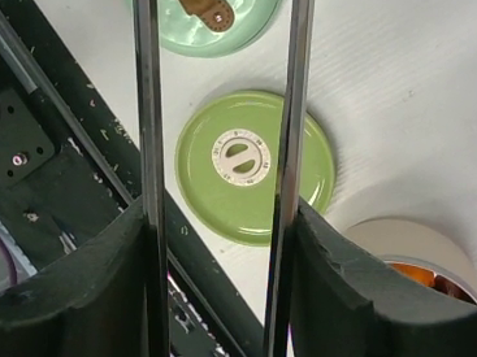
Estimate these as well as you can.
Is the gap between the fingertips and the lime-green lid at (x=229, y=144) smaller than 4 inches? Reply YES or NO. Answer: NO
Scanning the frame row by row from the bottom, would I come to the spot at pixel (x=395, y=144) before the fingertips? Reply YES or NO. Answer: NO
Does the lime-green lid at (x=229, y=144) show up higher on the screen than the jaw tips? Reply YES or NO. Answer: YES
